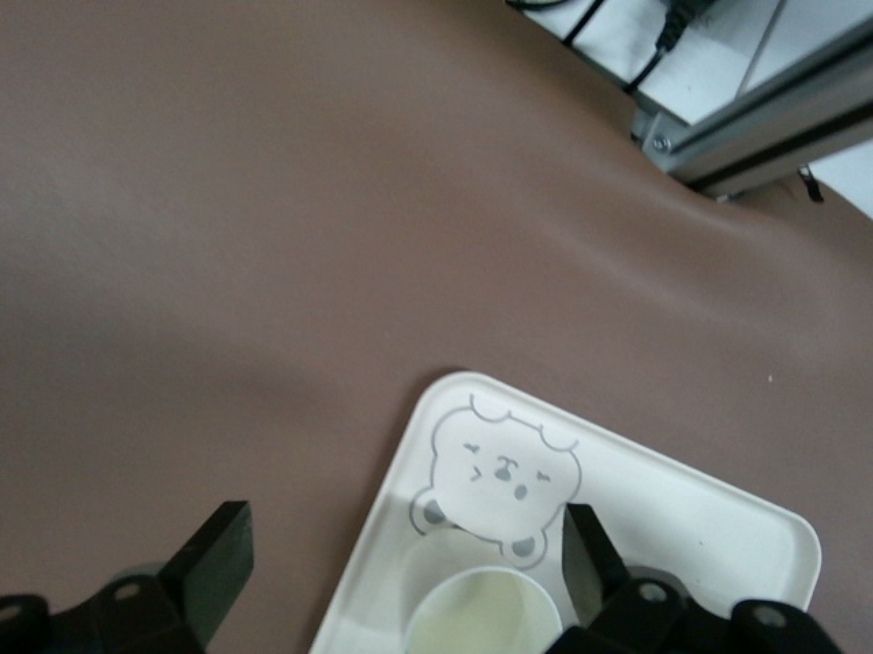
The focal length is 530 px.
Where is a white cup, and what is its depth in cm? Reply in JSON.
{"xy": [468, 602], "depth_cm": 31.7}
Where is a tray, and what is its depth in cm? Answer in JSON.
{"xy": [489, 462], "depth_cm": 32.5}
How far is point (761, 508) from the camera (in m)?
0.364
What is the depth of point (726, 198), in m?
0.365
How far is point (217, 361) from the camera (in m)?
0.298
